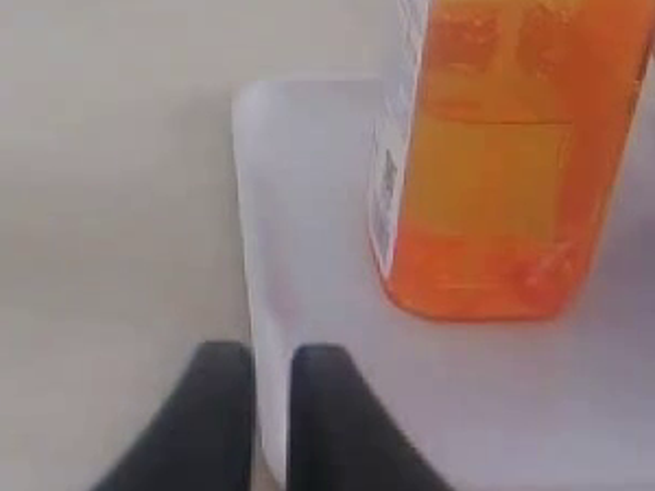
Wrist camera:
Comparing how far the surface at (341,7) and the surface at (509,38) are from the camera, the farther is the surface at (341,7).
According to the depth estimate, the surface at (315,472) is 91 millimeters from the camera.
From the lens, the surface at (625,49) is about 331 millimeters away.
